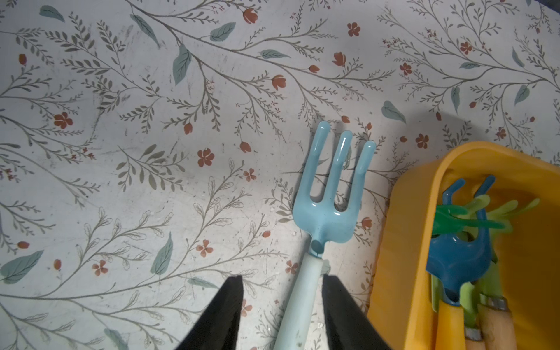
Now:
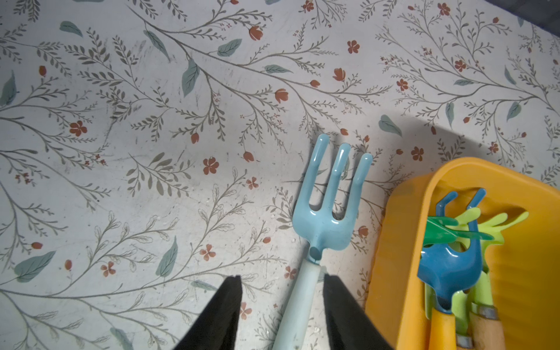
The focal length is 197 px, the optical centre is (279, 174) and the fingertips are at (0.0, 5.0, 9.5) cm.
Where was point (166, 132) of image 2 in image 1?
[157, 122]
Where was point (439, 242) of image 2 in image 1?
[446, 232]
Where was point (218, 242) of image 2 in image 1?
[215, 237]
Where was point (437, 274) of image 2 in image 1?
[444, 265]
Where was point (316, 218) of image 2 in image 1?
[318, 210]
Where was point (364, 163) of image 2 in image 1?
[367, 151]
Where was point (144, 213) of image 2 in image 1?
[136, 209]
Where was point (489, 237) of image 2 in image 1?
[499, 225]
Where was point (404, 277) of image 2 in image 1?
[412, 269]
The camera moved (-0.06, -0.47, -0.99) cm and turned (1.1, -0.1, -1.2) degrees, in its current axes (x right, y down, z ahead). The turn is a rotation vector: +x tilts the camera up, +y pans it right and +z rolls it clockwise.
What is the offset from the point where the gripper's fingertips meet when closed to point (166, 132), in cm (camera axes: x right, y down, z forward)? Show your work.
In image 1: (157, 122)
Lens distortion: small
Without the rotation = (157, 122) rotated by (-1.1, 0.1, 1.2) degrees = (159, 124)
Shift in y = 124 - 132 = -8 px, too small to triangulate
Depth by eye ≈ 19.8 cm
Right of the camera ≈ -11.4 cm
Down from the camera ≈ -4.0 cm
Offset = (right, down, depth) - fingertips = (-11.4, -4.0, 19.8) - (0.0, 5.0, 9.5) = (-11.4, -9.0, 10.3) cm
Is that point where the fingertips would close? no
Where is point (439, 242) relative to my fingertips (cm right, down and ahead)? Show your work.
In image 1: (446, 232)
Lens distortion: small
Without the rotation = (446, 232) rotated by (-1.1, 0.1, 1.2) degrees = (446, 240)
Shift in x = 446 - 439 = 7 px, too small to triangulate
Depth by eye ≈ 20.3 cm
Right of the camera ≈ 16.5 cm
Down from the camera ≈ 6.5 cm
Offset = (right, down, depth) - fingertips = (16.5, 6.5, 20.3) - (0.0, 5.0, 9.5) = (16.5, 1.5, 10.8) cm
Is that point where the fingertips would close? no
